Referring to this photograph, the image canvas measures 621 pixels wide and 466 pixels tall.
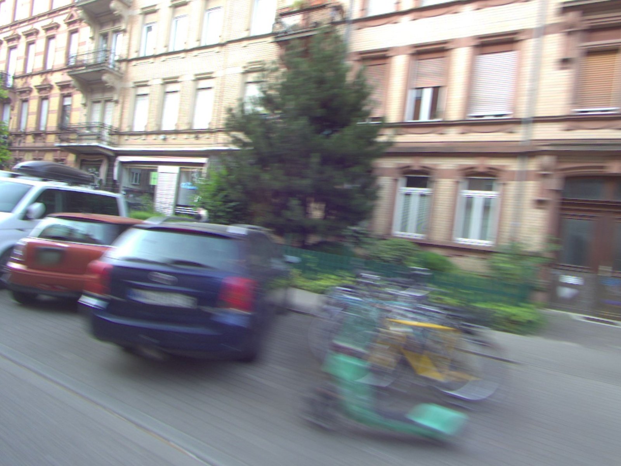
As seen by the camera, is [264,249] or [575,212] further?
[575,212]

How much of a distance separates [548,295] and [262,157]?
8.66 m

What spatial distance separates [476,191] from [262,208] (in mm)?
6455

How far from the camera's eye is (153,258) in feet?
12.2

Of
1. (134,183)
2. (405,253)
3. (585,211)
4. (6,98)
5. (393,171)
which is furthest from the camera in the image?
(6,98)

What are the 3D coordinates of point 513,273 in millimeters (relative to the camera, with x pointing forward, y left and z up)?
(8184, -4351, -847)

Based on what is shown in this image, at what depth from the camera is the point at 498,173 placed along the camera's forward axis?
11.2 meters

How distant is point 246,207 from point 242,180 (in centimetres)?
82

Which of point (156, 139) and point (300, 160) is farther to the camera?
point (156, 139)

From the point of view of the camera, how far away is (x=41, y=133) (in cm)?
2321

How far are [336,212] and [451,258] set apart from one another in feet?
12.7

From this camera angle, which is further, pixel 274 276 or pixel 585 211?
pixel 585 211

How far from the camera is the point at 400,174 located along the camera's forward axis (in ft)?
41.4

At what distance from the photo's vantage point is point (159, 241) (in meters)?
4.55

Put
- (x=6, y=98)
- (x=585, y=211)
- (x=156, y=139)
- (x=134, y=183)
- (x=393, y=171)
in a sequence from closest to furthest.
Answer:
(x=585, y=211)
(x=393, y=171)
(x=156, y=139)
(x=134, y=183)
(x=6, y=98)

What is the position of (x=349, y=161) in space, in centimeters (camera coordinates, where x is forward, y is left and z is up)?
(983, -99, 176)

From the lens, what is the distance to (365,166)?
1019 cm

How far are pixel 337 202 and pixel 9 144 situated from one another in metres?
25.9

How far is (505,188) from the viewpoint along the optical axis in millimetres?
11025

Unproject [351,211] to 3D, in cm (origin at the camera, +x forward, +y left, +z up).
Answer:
(1065, -112, 57)

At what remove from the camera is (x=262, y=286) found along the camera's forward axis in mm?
4211

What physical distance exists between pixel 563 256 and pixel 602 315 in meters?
1.71

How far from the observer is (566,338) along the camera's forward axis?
741cm
